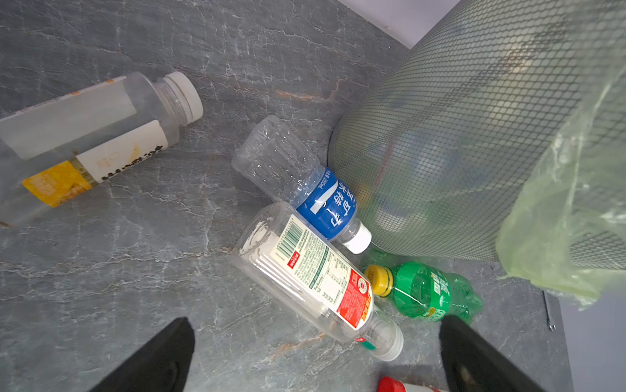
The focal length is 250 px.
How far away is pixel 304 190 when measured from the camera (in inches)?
9.14

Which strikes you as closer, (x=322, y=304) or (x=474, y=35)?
(x=474, y=35)

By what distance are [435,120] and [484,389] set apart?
0.159 m

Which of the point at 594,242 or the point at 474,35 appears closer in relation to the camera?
the point at 594,242

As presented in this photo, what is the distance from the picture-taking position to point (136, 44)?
0.779ft

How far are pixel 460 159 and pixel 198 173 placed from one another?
226mm

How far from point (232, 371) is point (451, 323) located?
0.212 m

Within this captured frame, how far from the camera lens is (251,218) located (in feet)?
0.856

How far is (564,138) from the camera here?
0.387ft

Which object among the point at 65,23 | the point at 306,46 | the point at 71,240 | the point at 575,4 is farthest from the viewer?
the point at 306,46

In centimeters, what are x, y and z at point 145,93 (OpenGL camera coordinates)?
(-12.5, 7.2, -18.4)

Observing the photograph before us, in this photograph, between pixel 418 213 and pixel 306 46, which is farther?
pixel 306 46

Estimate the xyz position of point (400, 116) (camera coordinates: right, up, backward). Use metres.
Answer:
(0.076, 0.065, -0.218)

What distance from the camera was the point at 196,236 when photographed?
233 mm

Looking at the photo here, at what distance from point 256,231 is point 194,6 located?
0.812 feet

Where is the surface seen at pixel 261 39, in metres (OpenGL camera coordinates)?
(-0.064, 0.184, -0.308)

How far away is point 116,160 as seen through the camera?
0.178 metres

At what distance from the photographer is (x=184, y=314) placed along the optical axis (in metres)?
0.217

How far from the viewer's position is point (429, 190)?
20.6cm

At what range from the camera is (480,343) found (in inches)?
3.09

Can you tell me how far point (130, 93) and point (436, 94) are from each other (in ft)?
0.738

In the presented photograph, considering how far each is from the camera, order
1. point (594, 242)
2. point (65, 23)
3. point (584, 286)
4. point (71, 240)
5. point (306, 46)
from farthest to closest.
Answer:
point (306, 46) → point (65, 23) → point (71, 240) → point (584, 286) → point (594, 242)

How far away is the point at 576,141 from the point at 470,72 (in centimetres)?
7.3
